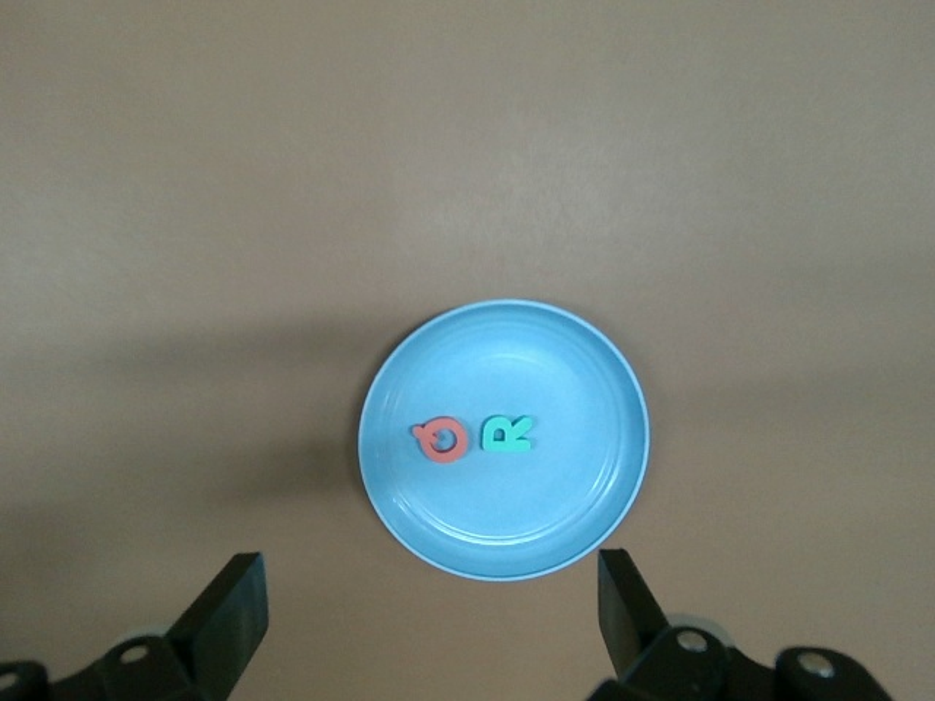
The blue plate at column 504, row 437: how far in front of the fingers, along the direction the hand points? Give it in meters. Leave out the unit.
0.228

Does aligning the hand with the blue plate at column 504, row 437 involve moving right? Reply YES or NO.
YES

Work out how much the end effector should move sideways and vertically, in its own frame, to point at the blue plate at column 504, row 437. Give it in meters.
0.037 right, 0.025 down

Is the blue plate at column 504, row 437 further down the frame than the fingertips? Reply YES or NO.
NO

